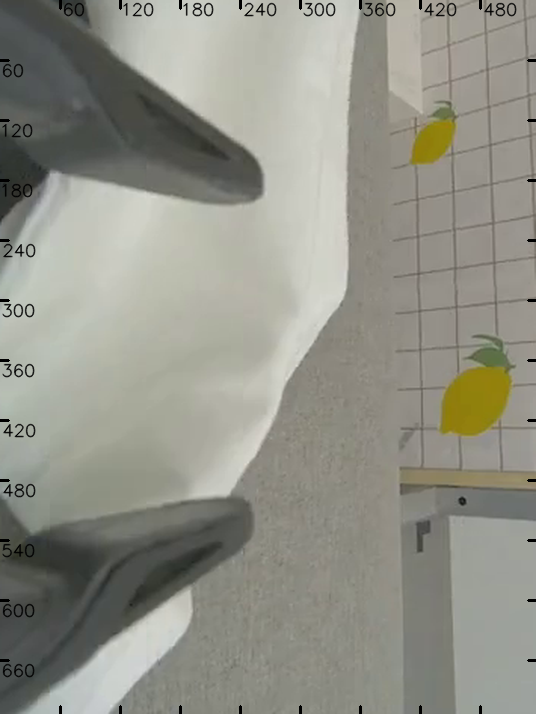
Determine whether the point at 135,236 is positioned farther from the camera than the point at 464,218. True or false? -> False.
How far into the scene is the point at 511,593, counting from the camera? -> 1049 millimetres.
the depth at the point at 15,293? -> 194 millimetres.
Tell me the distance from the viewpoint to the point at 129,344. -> 205 millimetres.
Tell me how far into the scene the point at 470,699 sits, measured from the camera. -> 1073 millimetres.
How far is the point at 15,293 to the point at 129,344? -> 32 millimetres.
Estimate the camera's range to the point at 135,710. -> 246 millimetres.
